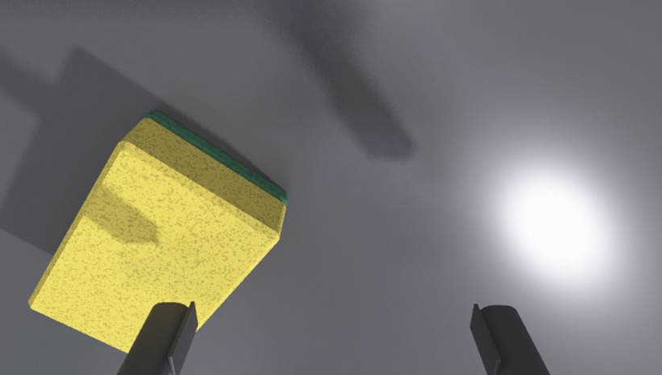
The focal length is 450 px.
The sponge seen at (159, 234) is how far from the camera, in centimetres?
Its depth is about 15.0 centimetres.

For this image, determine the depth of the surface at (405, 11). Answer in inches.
Close to 5.4 inches.

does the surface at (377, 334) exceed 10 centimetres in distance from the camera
yes

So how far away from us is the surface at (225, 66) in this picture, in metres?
I'd estimate 0.148 metres.

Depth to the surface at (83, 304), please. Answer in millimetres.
I'd say 169 millimetres.

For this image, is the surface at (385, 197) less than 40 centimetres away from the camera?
yes

